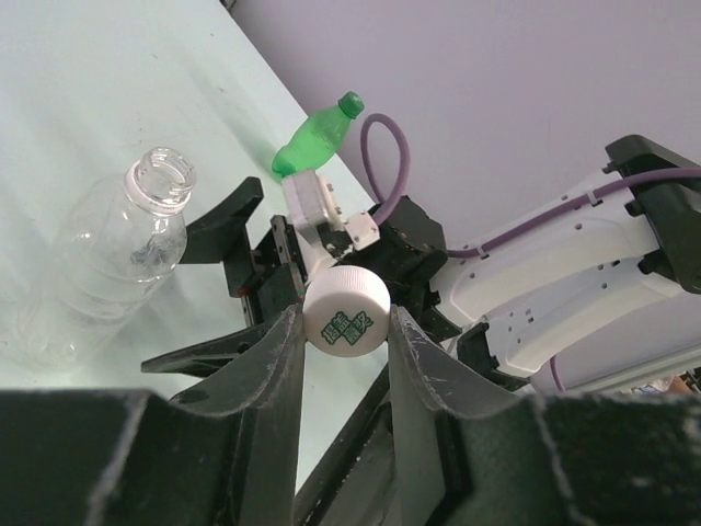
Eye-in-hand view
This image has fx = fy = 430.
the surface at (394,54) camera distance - 75.3 cm
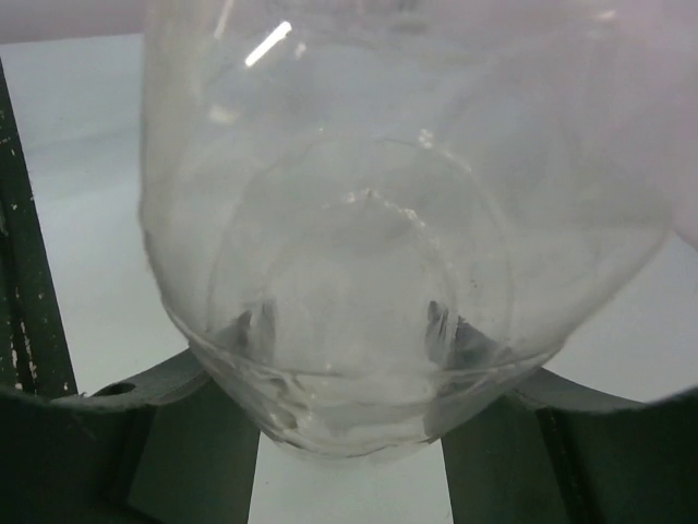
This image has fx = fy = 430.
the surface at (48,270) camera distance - 37.7 cm
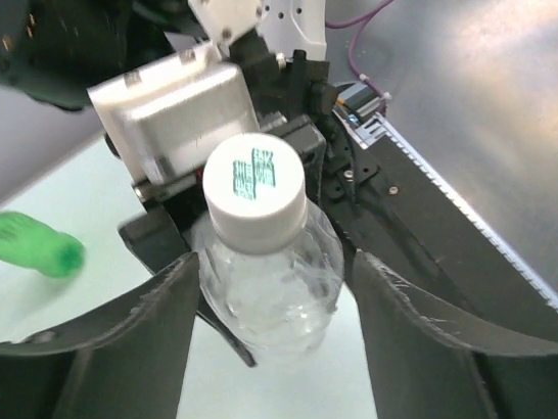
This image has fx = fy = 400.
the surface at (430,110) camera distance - 49.8 cm
